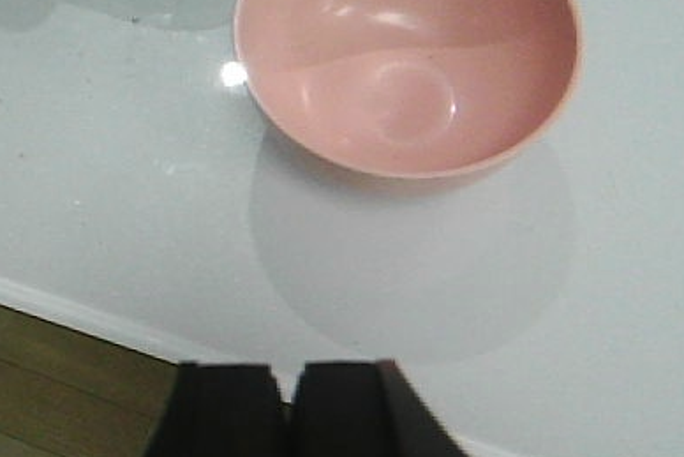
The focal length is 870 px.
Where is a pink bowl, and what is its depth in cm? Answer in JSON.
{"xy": [408, 32], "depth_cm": 39.4}
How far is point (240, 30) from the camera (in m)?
0.337
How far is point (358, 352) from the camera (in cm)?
34.1
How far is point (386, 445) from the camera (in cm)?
9.4
